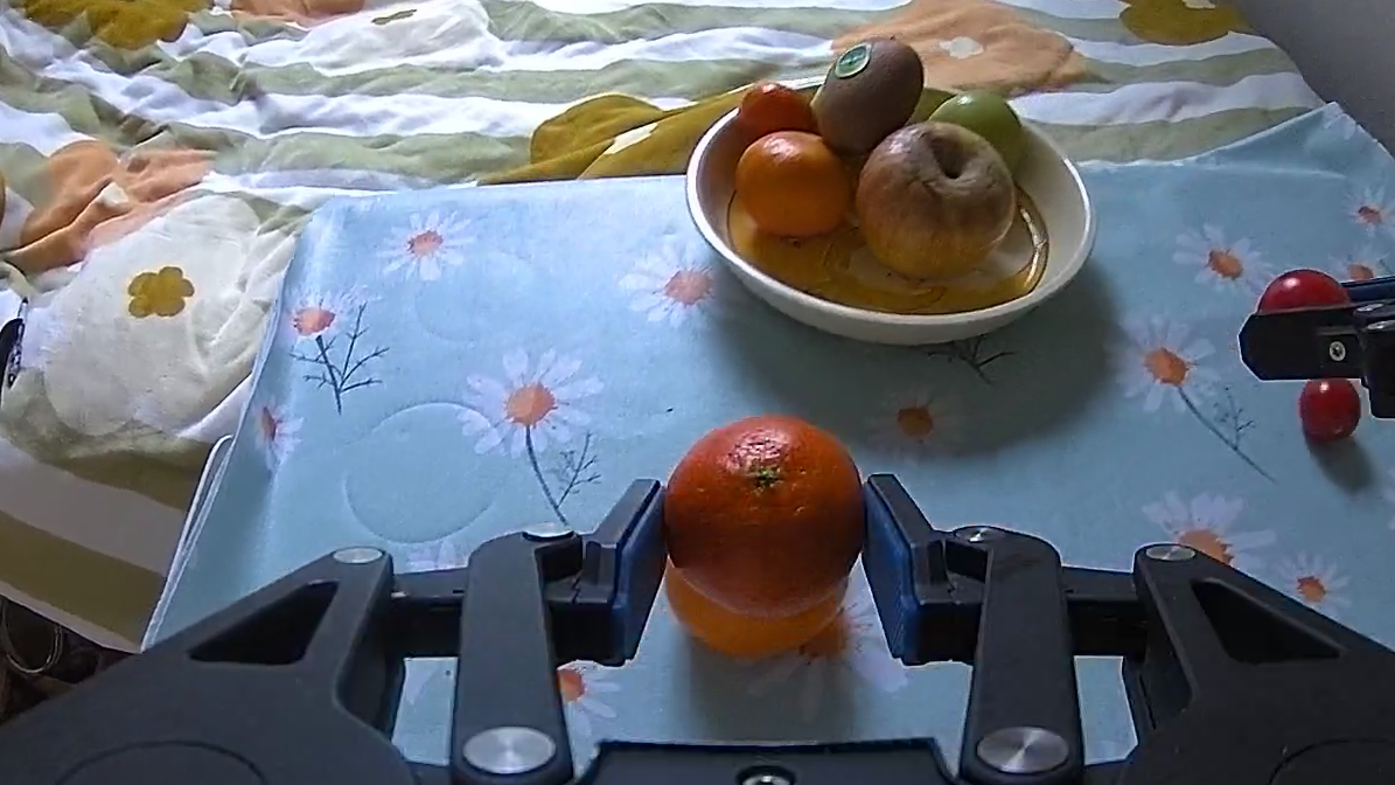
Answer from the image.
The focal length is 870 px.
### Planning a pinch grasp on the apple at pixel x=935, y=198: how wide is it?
2.9in

